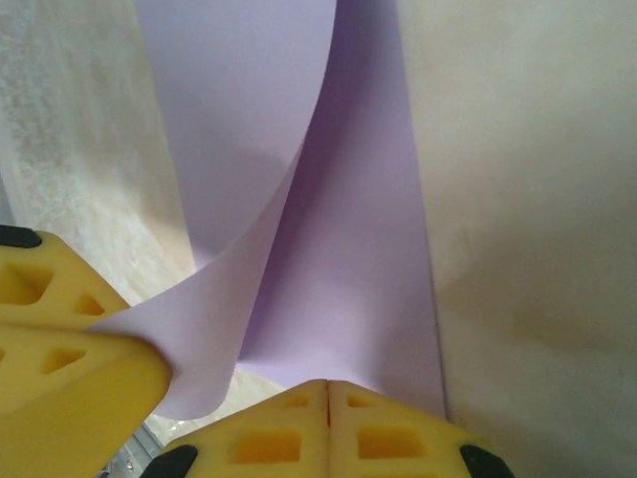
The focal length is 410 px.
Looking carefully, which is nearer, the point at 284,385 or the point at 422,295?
the point at 422,295

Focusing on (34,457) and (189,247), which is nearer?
(34,457)

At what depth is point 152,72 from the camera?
0.145 m

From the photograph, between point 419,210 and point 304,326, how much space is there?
53mm

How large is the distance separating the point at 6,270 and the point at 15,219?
2.181ft

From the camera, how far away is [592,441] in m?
0.063

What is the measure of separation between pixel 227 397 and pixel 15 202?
557 millimetres

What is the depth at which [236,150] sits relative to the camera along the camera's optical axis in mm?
118

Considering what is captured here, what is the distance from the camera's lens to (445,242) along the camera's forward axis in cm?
7.4

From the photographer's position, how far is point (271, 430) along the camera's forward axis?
7.0 cm

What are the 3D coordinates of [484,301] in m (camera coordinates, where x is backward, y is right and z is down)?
(-0.071, 0.029, 0.011)

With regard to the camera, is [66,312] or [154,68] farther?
[154,68]

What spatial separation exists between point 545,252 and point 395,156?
0.031 metres

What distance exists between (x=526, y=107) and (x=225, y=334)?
7.2 cm

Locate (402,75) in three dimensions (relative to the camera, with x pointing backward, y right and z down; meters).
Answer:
(-0.072, 0.015, -0.029)

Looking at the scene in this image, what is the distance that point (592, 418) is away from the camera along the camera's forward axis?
0.062 m

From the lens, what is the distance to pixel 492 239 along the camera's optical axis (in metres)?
0.067

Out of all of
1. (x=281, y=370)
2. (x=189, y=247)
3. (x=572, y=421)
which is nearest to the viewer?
(x=572, y=421)

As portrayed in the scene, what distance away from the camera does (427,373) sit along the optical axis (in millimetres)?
85

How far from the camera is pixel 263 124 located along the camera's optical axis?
105mm

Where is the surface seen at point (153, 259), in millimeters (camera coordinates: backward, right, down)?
(-193, -77, 10)

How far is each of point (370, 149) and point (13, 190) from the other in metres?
0.610

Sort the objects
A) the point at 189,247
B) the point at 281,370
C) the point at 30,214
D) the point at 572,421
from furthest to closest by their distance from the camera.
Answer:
the point at 30,214 > the point at 189,247 > the point at 281,370 > the point at 572,421
